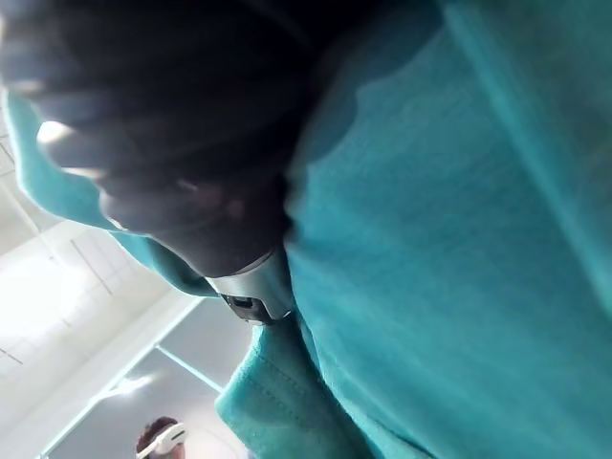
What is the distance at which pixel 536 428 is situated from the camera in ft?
0.20

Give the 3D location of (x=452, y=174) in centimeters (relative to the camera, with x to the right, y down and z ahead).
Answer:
(2.5, -1.1, 4.6)

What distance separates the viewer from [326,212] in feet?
0.21

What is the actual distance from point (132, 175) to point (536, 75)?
0.07m

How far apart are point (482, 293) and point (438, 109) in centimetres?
3.1

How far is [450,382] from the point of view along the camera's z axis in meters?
0.06

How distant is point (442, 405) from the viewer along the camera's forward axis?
0.07 m

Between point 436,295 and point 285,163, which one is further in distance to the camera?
point 285,163

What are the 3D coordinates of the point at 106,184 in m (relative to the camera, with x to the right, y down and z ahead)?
(-0.044, -0.013, 0.067)

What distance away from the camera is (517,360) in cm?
4.9

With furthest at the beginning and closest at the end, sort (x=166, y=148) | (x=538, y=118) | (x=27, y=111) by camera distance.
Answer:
(x=27, y=111) > (x=166, y=148) > (x=538, y=118)

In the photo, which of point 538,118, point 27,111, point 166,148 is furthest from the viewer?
point 27,111

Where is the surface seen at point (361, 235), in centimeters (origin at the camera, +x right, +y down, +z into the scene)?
(1.3, -0.1, 6.0)

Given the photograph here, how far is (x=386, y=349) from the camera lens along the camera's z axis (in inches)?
2.69

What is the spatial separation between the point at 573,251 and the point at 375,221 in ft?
0.10

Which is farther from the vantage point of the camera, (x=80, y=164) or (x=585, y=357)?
(x=80, y=164)

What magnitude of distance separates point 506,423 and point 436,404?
14mm

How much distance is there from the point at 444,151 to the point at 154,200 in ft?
0.20

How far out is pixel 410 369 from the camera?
0.220 feet

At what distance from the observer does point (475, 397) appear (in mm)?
60

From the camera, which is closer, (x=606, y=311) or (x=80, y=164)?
(x=606, y=311)

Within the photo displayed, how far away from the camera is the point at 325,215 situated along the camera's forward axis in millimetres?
64
